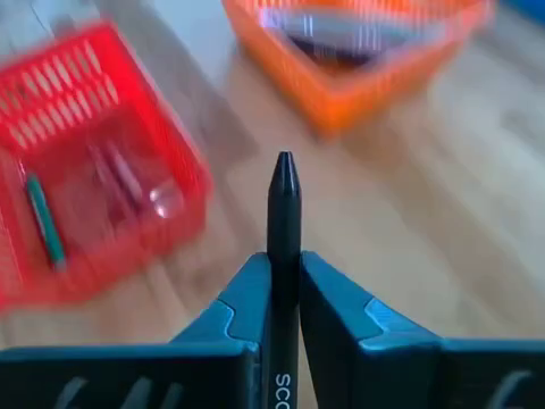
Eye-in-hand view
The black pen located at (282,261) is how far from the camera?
About 9.8 centimeters

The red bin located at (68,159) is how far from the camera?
About 24.2 centimeters

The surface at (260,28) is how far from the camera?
About 22.2 centimeters

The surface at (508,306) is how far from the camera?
About 18.7 centimeters

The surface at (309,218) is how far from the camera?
About 21.4 centimeters

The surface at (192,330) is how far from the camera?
About 6.3 centimeters

